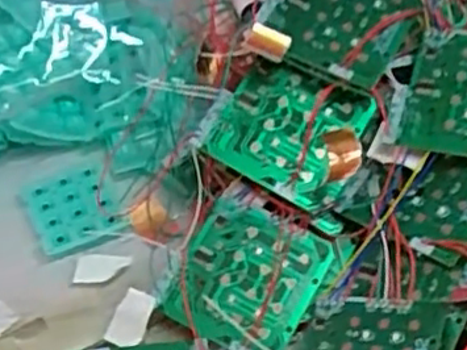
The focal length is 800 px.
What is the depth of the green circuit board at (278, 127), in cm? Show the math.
Edges: (225, 97), (358, 169)
True size ≈ 7.8 cm
Size in the image = √((358 - 225)² + (169 - 97)²) = 151 px
Depth = focal length · true size / size in the image = 800 · 7.8 / 151 = 41.3 cm
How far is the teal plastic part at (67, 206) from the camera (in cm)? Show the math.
Edges: (30, 224), (125, 188)
True size ≈ 5.8 cm
Size in the image = √((125 - 30)² + (224 - 188)²) = 102 px
Depth = focal length · true size / size in the image = 800 · 5.8 / 102 = 45.5 cm
